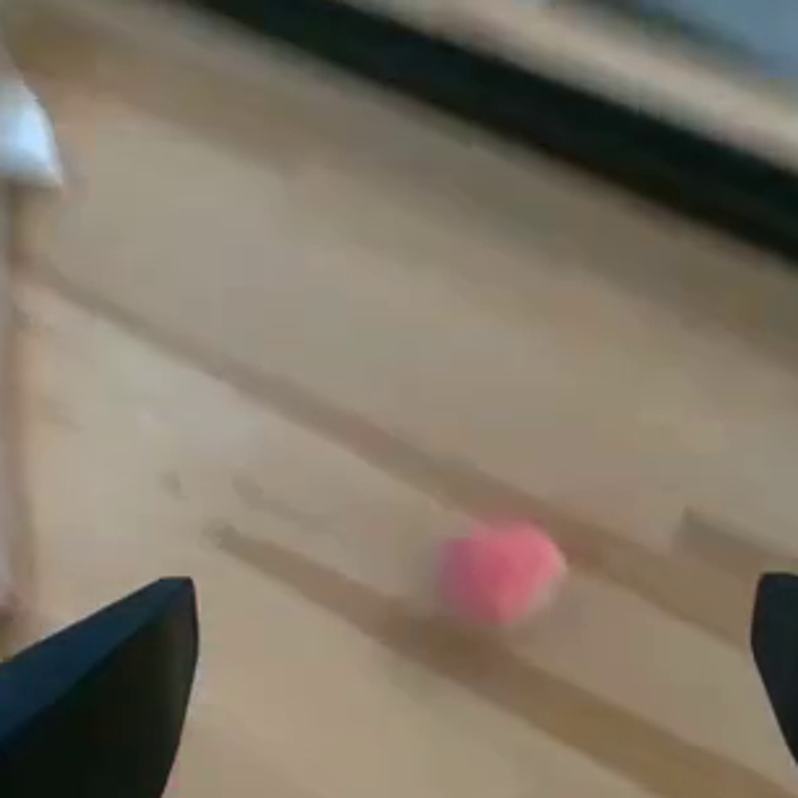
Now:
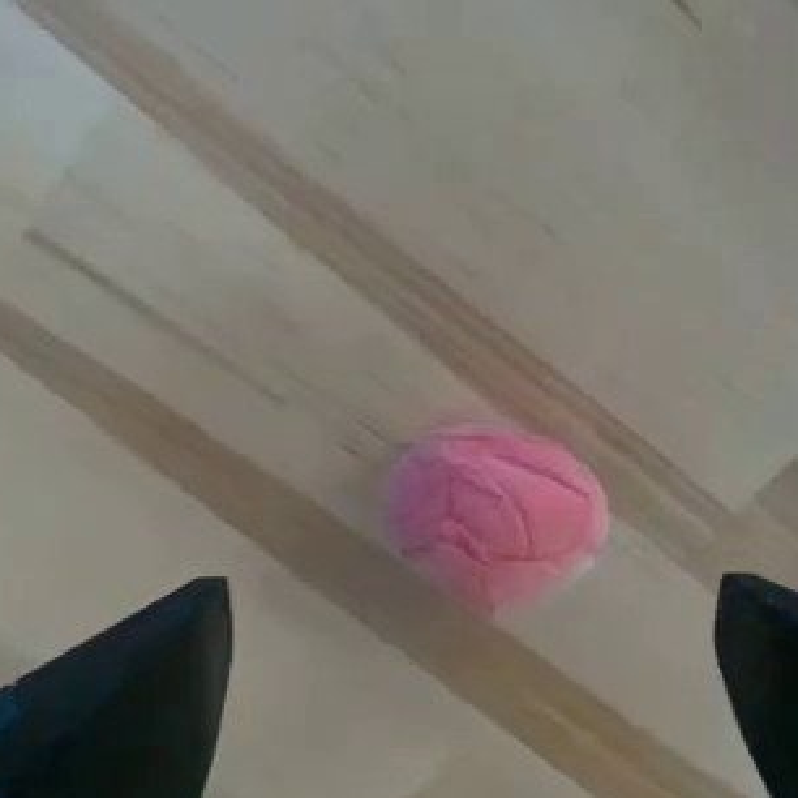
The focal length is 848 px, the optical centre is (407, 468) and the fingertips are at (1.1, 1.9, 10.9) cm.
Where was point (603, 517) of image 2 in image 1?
[564, 567]
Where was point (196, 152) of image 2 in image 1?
[313, 431]
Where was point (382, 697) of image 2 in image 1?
[472, 732]
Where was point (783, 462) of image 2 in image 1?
[680, 512]
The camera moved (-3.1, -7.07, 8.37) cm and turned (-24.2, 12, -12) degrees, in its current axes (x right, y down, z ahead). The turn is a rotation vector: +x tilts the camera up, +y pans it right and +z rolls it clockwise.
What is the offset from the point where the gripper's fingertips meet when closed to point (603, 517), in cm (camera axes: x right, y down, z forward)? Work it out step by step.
Match in image 1: (564, 567)
Lens distortion: small
Corrected for the turn = (564, 567) rotated by (24.2, -12, 12) degrees = (400, 215)
Shift in y = 215 - 517 = -302 px
Pixels from centre = 215 - 468 = -253 px
Depth = (focal length * move down - pixels from centre * move ahead) / shift = (848 * (-7.07) - (-253) * 8.37) / (-302) = (-5995.36 - (-2117.61)) / (-302) = -3877.75 / (-302) = 12.8 cm
Right of the camera = (x - centre x) * depth / focal length = (603 - 407) * 12.8 / 848 = 3.0 cm
Down from the camera = (y - centre y) * depth / focal length = (517 - 468) * 12.8 / 848 = 0.7 cm
From the fingertips = (right, down, depth) - fingertips = (3.0, 0.7, 12.8) - (1.1, 1.9, 10.9) = (1.9, -1.2, 1.9) cm
Is that point where the fingertips would close? no
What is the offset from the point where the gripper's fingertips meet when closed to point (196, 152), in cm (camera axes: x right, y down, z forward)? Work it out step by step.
Match in image 1: (313, 431)
Lens distortion: small
Corrected for the turn = (313, 431) rotated by (24.2, -12, 12) degrees = (154, -14)
Shift in y = -14 - 152 = -166 px
Pixels from centre = -14 - 468 = -482 px
Depth = (focal length * move down - pixels from centre * move ahead) / shift = (848 * (-7.07) - (-482) * 8.37) / (-166) = (-5995.36 - (-4034.34)) / (-166) = -1961.02 / (-166) = 11.8 cm
Right of the camera = (x - centre x) * depth / focal length = (196 - 407) * 11.8 / 848 = -2.9 cm
Down from the camera = (y - centre y) * depth / focal length = (152 - 468) * 11.8 / 848 = -4.4 cm
From the fingertips = (right, down, depth) - fingertips = (-2.9, -4.4, 11.8) - (1.1, 1.9, 10.9) = (-4.0, -6.3, 0.9) cm
Is that point where the fingertips would close? no
